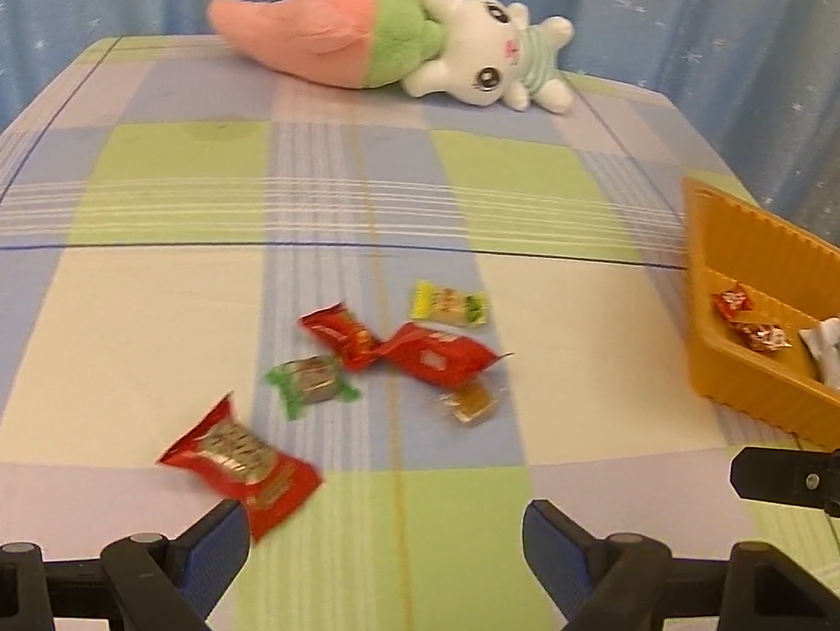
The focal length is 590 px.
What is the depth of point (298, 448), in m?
0.302
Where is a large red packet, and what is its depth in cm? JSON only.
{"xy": [239, 469], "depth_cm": 25.7}
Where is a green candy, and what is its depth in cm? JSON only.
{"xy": [312, 381], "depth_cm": 31.2}
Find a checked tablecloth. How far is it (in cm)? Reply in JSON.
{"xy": [166, 199], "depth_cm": 41.7}
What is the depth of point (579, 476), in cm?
31.3
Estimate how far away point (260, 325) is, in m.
0.352
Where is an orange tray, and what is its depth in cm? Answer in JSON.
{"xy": [765, 389], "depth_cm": 32.0}
